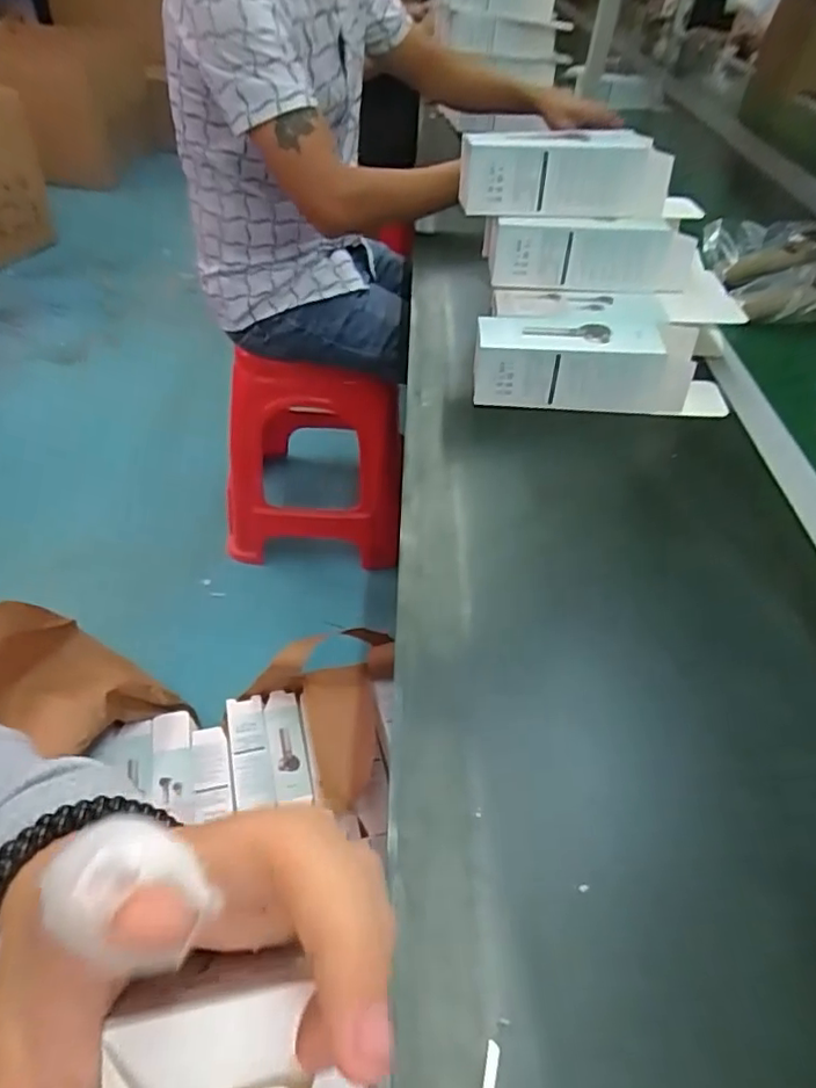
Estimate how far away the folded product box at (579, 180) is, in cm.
62.5
